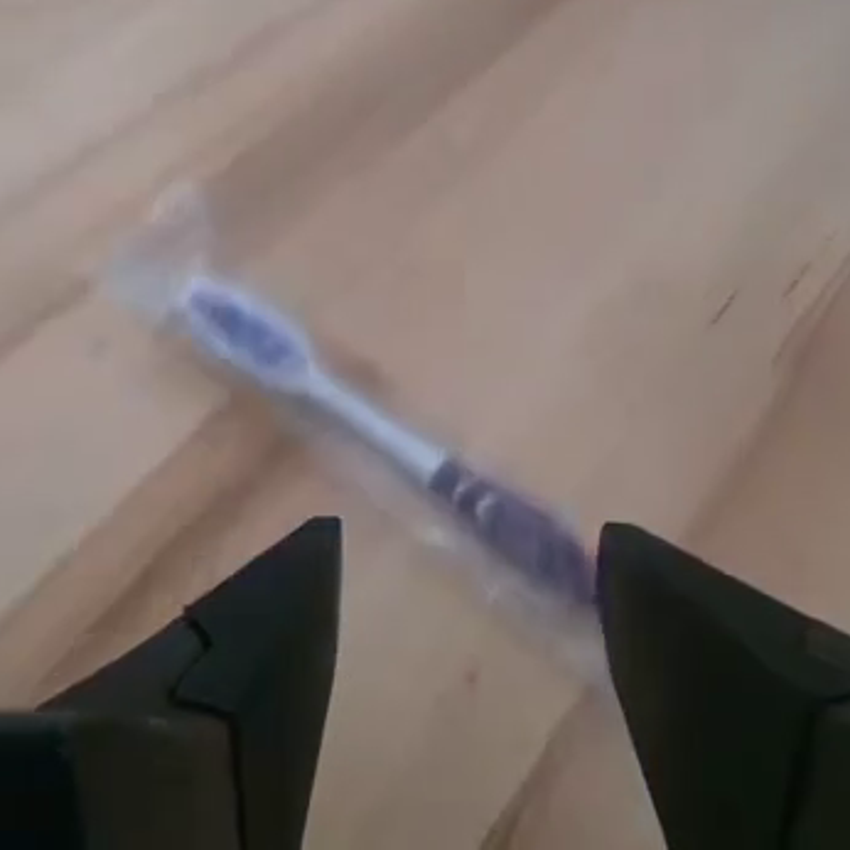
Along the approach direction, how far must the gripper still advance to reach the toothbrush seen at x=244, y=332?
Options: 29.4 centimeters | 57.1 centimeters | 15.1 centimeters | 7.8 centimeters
7.8 centimeters

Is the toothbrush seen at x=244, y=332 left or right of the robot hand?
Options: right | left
left

